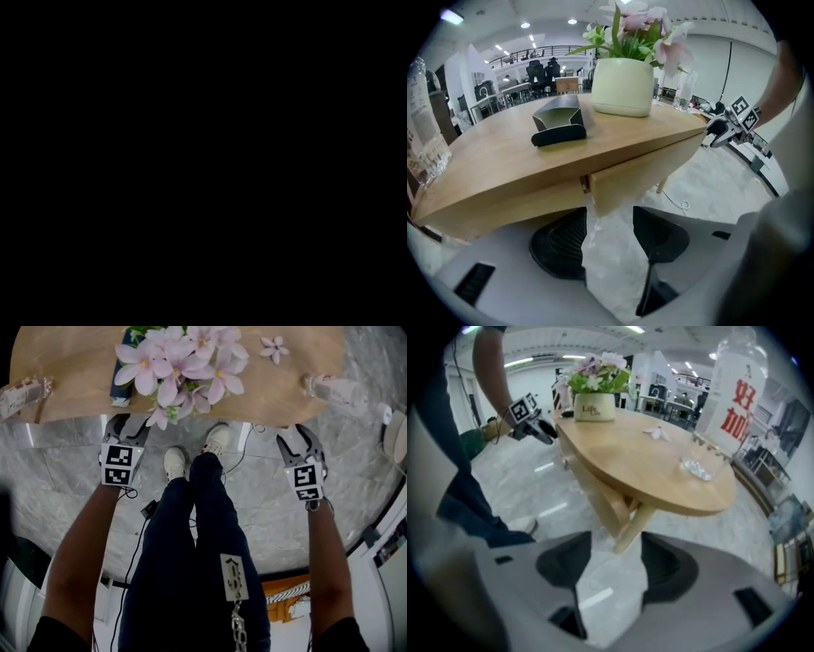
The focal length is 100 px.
I'd like the distance from the camera to the point at (631,218). Report lengths in m. 0.44 m
From the camera's point of view, is the point at (623,248) or the point at (581,79) farther away? the point at (581,79)
Given 4.5 m, is the point at (535,99) nearer the camera than that? Reply YES or NO. YES
Depth estimate for the point at (595,239), please. Report lengths in m. 0.36 m
How far is the point at (676,85) from where the picture was taken in m? 2.08 m
Please report the distance between the lens and the point at (531,94). Report lengths in m. 1.88 m
